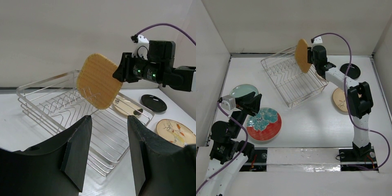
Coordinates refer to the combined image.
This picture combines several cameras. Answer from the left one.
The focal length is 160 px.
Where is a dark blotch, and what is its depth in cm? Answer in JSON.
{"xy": [137, 112], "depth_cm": 76.4}
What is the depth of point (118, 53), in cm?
81.6
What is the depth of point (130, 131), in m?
0.116
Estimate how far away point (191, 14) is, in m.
0.881
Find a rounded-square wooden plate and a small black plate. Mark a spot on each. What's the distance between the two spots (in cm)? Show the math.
Rounded-square wooden plate: at (97, 86), depth ≈ 63.4 cm
Small black plate: at (154, 103), depth ≈ 87.3 cm
Gap across the image ≈ 29.1 cm
Depth gap = 87.3 - 63.4 = 23.9 cm
Total distance = sqrt(gap across the image^2 + depth gap^2) = sqrt(29.1^2 + 23.9^2) = 37.7 cm
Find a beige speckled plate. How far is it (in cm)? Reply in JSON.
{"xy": [175, 131], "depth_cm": 71.8}
